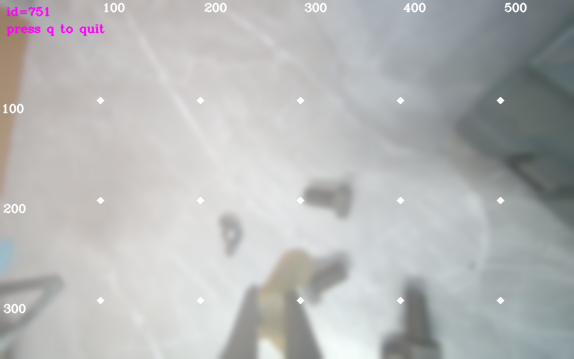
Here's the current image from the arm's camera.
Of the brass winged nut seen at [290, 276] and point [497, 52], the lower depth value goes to the brass winged nut seen at [290, 276].
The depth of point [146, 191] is 28.1 centimeters.
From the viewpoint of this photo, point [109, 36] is 32.9 centimeters away.
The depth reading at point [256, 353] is 7.7 centimeters.
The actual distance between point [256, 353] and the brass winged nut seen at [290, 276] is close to 2.6 centimeters.
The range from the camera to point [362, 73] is 21.1 centimeters.
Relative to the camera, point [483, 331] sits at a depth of 17.3 centimeters.
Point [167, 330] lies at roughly 25.6 centimeters from the camera.
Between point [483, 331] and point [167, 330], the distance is 30.2 centimeters.
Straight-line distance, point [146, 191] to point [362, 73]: 28.8 centimeters.
